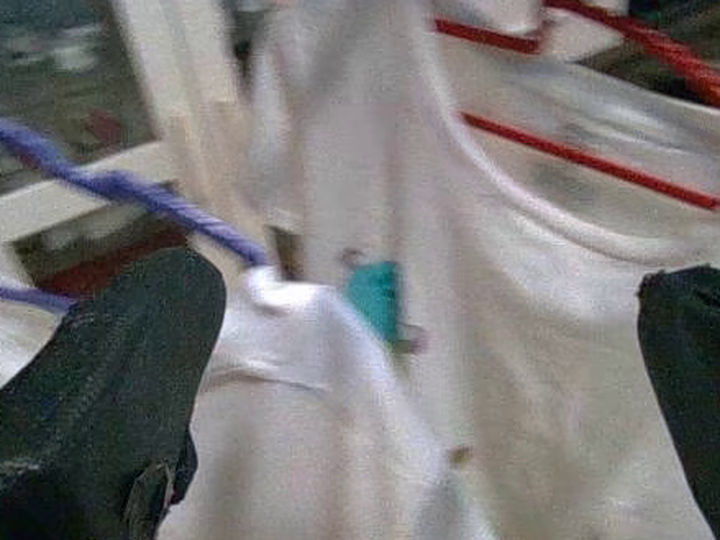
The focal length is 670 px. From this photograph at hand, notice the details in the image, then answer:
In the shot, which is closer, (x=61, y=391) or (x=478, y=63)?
(x=61, y=391)

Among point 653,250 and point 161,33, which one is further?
point 161,33

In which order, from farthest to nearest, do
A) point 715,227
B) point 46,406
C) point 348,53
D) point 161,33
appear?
point 161,33 > point 348,53 > point 715,227 > point 46,406

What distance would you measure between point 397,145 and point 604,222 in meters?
0.127

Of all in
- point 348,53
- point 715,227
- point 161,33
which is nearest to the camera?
point 715,227

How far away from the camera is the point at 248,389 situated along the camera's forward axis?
22.7 cm

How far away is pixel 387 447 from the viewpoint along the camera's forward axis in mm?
227

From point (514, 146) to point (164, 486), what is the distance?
1.036 ft

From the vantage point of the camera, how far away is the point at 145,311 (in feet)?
0.255

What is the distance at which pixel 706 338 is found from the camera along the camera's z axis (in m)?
0.083

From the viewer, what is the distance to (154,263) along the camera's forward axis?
9.2 cm

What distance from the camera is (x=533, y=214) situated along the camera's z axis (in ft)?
1.114

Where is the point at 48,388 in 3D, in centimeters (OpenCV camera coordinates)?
(-3.1, 1.2, 6.7)

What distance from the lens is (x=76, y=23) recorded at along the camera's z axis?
835mm

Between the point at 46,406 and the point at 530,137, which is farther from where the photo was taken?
the point at 530,137

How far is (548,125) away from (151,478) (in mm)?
314

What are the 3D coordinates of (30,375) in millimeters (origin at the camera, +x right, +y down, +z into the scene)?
(-34, 11, 69)

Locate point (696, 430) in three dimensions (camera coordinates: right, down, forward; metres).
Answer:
(0.044, 0.021, 0.088)

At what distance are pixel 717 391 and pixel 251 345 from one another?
15.0cm

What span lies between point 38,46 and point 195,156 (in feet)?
0.795

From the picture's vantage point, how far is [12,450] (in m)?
0.062

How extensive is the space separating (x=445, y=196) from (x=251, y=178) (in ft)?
0.622

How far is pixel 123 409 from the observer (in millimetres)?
71
